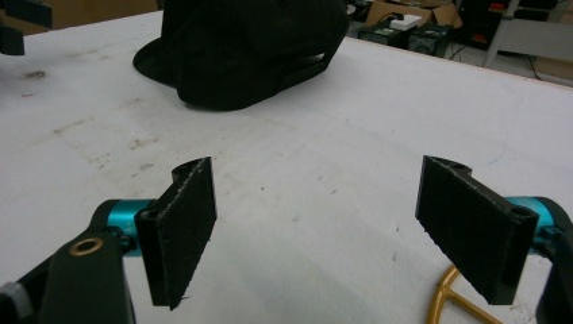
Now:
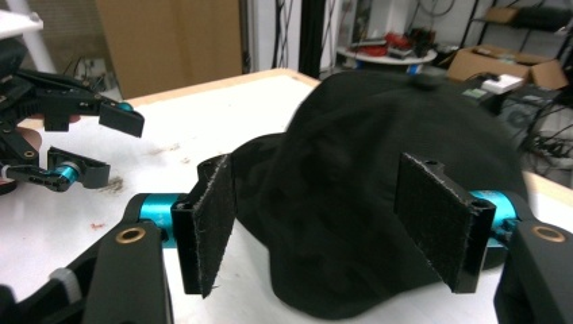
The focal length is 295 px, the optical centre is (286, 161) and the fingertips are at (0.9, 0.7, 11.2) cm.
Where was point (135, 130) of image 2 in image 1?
[45, 20]
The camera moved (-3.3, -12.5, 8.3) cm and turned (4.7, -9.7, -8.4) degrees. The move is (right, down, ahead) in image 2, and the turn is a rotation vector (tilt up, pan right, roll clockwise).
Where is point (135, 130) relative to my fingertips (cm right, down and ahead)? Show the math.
In image 1: (45, 20)
Lens distortion: small
With the camera's turn undone = (45, 20) rotated by (-4.7, 9.7, 8.4) degrees = (143, 36)
Disparity in y = 36 − 130 = -94 px
Pixels from centre = 36 − 161 = -125 px
Depth = (focal length × move down − pixels from centre × move ahead) ÷ disparity = (295 × (-12.5) − (-125) × 8.3) ÷ (-94) = (-3687.5 − (-1037.5)) ÷ (-94) = -2650 ÷ (-94) = 28.2 cm
Right of the camera = (x − centre x) × depth ÷ focal length = (135 − 286) × 28.2 ÷ 295 = -14.4 cm
Down from the camera = (y − centre y) × depth ÷ focal length = (130 − 161) × 28.2 ÷ 295 = -3.0 cm
From the fingertips = (right, down, depth) − fingertips = (-14.4, -3.0, 28.2) − (0.9, 0.7, 11.2) = (-15.3, -3.7, 17.0) cm
Would the fingertips close on that exact spot? no
